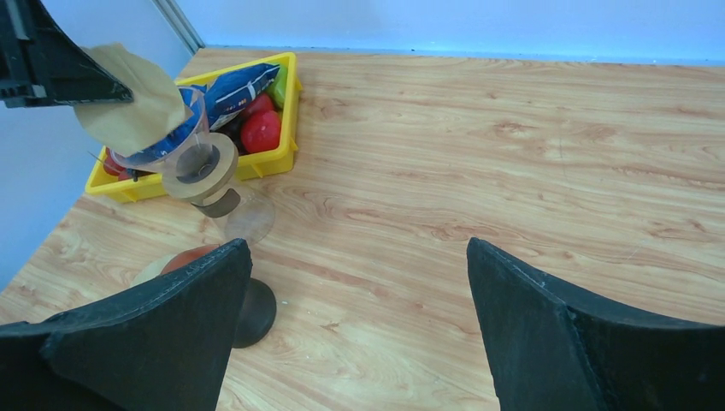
Question: what is distance of the surface at (43,93) to the camera
[centimetres]
Answer: 29.8 cm.

Question: distance camera the surface at (322,217)
[centimetres]
Answer: 54.1 cm.

Question: How far off is the surface at (99,145) from the surface at (430,166) (centimetres)?
Answer: 69.6 cm.

